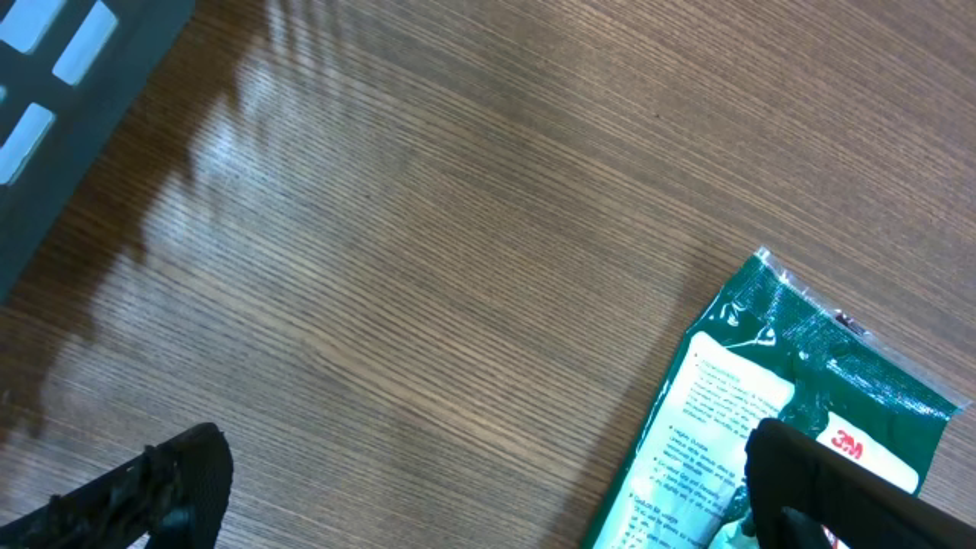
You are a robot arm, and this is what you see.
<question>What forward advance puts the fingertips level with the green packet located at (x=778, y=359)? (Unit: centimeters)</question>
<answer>11.8cm</answer>
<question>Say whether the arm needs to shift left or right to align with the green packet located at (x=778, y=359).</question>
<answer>Right</answer>
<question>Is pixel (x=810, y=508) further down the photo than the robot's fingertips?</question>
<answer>Yes</answer>
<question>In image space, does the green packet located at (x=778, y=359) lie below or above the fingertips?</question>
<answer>Above</answer>
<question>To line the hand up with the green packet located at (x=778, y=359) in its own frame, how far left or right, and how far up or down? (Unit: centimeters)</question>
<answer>13.4cm to the right; 6.3cm down</answer>
